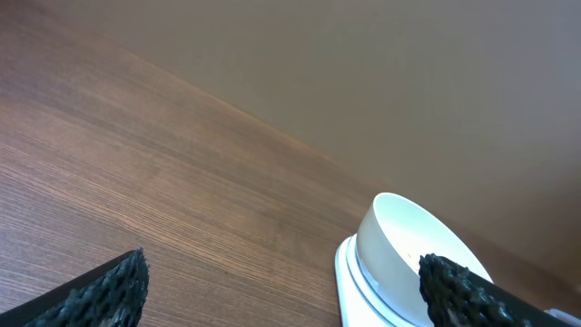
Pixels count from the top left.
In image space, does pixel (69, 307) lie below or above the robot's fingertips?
below
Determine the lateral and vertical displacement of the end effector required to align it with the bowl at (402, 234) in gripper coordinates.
0.153 m to the right, 0.192 m down
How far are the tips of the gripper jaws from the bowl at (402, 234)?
0.350 m
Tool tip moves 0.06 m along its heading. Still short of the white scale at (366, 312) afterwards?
yes
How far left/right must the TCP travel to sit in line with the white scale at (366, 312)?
0.080 m to the right
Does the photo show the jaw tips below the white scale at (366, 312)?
no
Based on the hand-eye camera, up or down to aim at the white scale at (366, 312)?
down
